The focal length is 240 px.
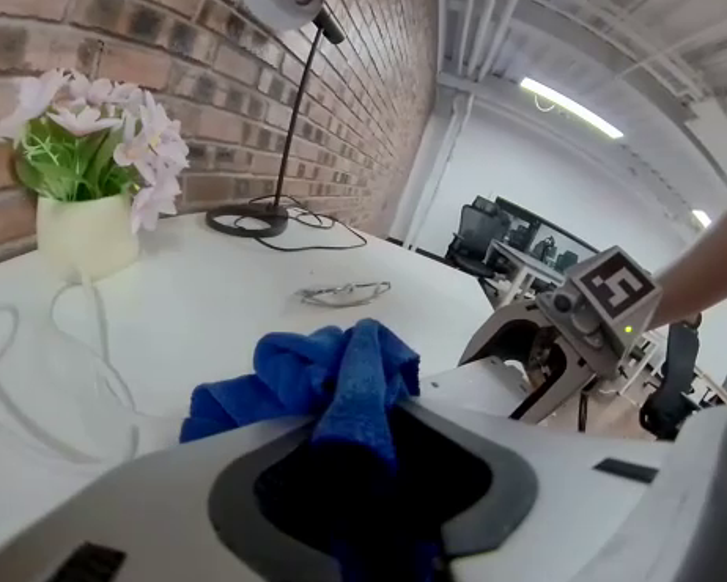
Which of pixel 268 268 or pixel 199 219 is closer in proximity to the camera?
pixel 268 268

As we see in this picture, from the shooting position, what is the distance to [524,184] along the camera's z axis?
2.91 meters

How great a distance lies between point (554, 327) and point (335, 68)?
2.801 ft

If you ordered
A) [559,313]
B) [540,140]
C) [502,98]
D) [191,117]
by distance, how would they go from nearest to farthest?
1. [559,313]
2. [191,117]
3. [502,98]
4. [540,140]

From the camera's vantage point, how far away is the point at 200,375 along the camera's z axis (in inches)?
5.55

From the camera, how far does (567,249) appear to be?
122.40 inches

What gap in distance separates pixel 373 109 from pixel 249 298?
3.882 feet

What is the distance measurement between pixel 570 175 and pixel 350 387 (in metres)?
4.38

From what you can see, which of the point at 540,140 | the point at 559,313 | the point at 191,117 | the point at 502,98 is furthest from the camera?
the point at 540,140

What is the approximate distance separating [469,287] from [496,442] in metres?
0.50

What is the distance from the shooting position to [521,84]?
1.56m

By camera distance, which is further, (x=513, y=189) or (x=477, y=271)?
(x=513, y=189)

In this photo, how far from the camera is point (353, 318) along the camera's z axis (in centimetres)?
26.5

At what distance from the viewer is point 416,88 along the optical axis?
4.976 feet

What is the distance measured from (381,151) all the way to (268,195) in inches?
45.30

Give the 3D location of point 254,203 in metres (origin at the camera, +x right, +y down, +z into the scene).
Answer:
(-0.251, -0.200, 0.496)

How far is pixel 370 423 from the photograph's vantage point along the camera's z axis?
3.07 inches

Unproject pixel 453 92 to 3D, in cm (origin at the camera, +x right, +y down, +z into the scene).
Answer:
(116.3, -256.9, 238.3)

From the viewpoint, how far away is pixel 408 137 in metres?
2.08

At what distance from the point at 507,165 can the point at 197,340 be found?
396.3cm

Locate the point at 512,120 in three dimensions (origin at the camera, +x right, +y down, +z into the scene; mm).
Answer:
(2023, -2320, 2463)

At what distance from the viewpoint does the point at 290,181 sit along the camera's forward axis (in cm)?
66.1

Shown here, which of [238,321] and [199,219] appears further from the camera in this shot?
[199,219]
